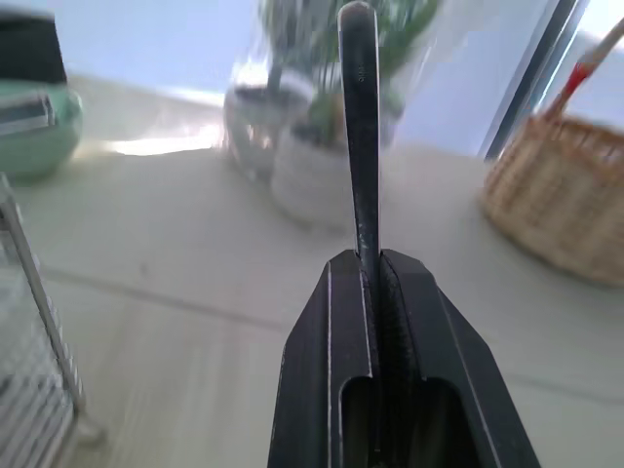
Q1. Which of the metal spoon at (362, 126) and the spot at pixel (603, 203) is at the front, depth-wise? Use a full sentence.
A1. Between the metal spoon at (362, 126) and the spot at pixel (603, 203), the lens is nearest to the metal spoon at (362, 126).

Q2. How far does the spot at pixel (363, 126) lie from the point of view of this shot, in cm? Use a full sentence.
A2. The spot at pixel (363, 126) lies at roughly 9.4cm from the camera.

Q3. Depth reading at the spot at pixel (404, 360), in cm? Use a full sentence.
A3. Relative to the camera, the spot at pixel (404, 360) sits at a depth of 6.3cm.

Q4. How far away does the spot at pixel (518, 50) sit from the point where this was shot, in cm? Use a full sentence.
A4. The depth of the spot at pixel (518, 50) is 79.4cm.

